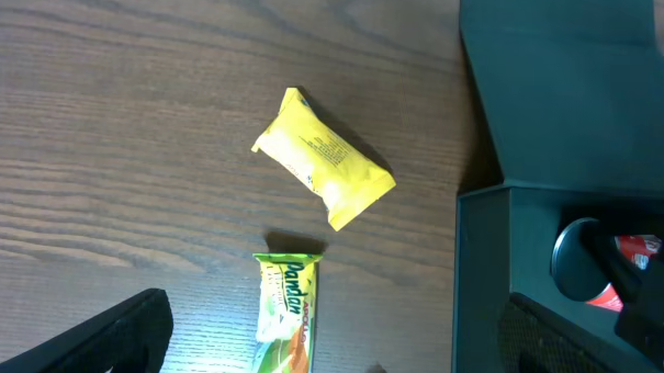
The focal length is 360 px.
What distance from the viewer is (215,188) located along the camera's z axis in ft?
1.009

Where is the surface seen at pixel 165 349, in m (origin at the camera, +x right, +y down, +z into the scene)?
(-0.045, 0.044, 0.095)

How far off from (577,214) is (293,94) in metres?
0.237

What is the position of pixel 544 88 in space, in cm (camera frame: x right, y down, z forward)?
(18.1, -8.4, 30.0)

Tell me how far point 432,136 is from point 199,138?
209 millimetres

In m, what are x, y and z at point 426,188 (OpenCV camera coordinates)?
(0.085, 0.001, 0.320)

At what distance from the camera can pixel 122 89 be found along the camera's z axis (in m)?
0.311

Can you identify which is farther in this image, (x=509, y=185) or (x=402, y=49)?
(x=402, y=49)

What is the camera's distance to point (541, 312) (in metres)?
0.080

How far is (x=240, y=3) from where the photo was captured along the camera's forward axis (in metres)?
0.328

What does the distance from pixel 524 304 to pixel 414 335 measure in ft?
0.796

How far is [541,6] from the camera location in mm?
349

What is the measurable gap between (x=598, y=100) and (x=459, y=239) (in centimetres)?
16.6

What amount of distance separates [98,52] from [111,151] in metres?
0.092

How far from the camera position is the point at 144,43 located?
31.8 cm

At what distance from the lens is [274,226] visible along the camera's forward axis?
1.007ft

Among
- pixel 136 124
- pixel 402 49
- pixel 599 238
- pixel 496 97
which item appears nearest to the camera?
pixel 599 238

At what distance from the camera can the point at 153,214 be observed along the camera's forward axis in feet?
0.988

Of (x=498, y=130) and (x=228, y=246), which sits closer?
(x=498, y=130)

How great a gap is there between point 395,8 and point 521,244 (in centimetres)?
24.1

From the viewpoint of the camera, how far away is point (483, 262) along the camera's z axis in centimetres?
26.9

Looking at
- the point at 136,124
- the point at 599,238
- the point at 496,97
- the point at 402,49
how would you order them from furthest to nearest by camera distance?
the point at 402,49
the point at 136,124
the point at 496,97
the point at 599,238

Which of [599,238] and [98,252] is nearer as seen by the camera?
[599,238]
